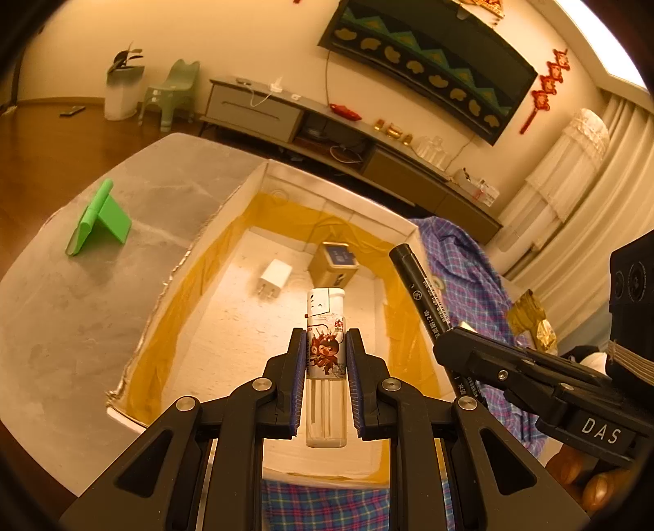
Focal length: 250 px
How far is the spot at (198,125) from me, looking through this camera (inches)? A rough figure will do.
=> 60
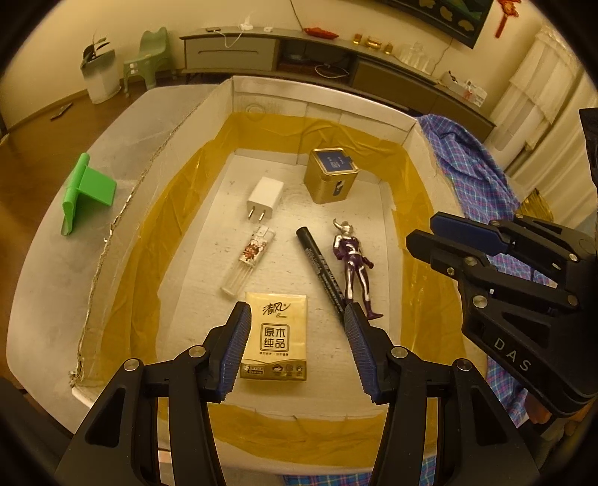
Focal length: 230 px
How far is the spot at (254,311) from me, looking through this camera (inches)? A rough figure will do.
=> 7
